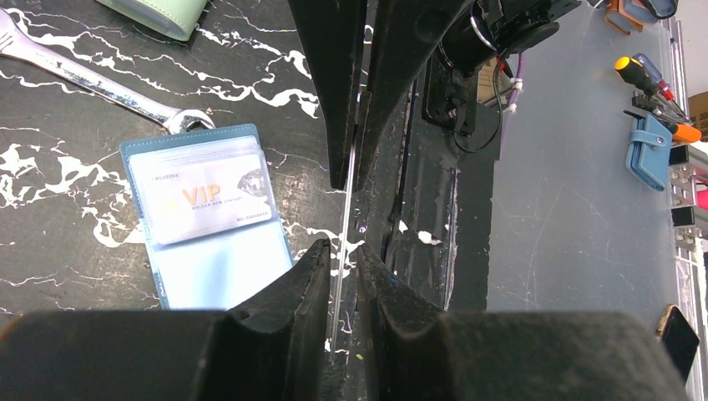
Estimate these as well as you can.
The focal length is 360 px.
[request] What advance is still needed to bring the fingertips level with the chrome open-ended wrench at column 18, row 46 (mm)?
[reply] 169 mm
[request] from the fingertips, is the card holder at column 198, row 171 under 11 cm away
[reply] no
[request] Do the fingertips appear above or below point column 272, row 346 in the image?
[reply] above
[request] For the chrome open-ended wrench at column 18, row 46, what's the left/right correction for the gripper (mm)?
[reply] left: 234 mm
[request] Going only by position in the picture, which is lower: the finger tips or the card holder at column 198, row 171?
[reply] the finger tips
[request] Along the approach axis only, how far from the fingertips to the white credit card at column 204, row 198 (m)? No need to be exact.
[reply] 0.10 m
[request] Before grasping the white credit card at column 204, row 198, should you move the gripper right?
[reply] no
